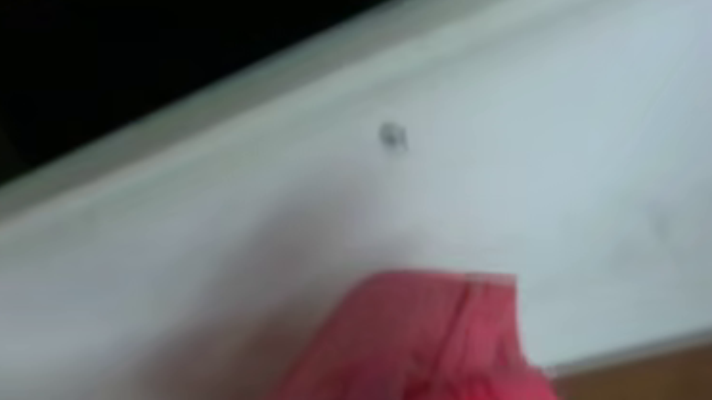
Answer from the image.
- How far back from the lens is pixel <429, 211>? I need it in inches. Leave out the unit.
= 15.2
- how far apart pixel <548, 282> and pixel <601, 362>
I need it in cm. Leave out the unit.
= 10.7
